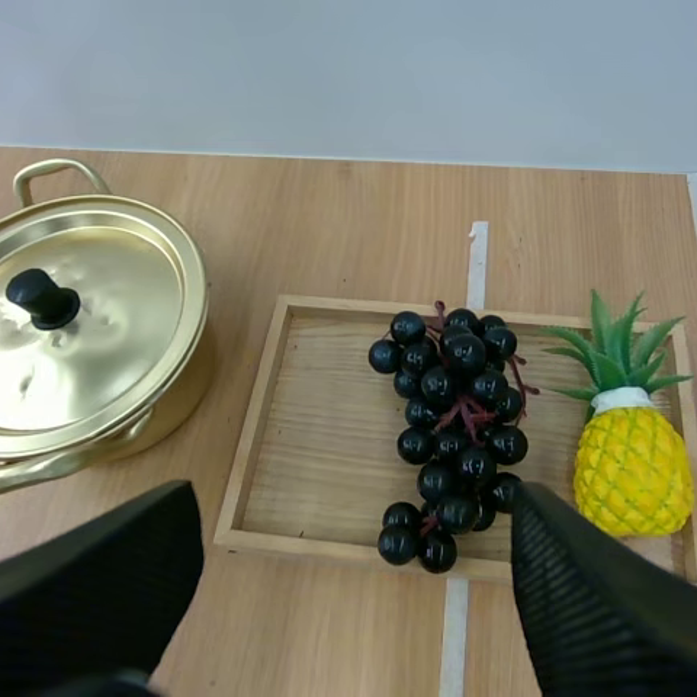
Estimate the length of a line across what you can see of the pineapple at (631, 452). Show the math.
Actual size ≈ 10.9 cm
Opposite edges: (612, 322), (644, 534)
Size in the image = √((644 − 612)² + (534 − 322)²) = 214 px
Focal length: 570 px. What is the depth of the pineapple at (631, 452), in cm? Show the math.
Distance = focal length × actual size ÷ size in the image = 570 × 10.9 ÷ 214 = 29.0 cm
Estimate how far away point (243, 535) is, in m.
0.305
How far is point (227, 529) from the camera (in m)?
0.307
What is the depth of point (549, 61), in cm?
36.7
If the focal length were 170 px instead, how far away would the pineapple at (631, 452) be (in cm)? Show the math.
Distance = focal length × actual size ÷ size in the image = 170 × 10.9 ÷ 214 = 8.7 cm
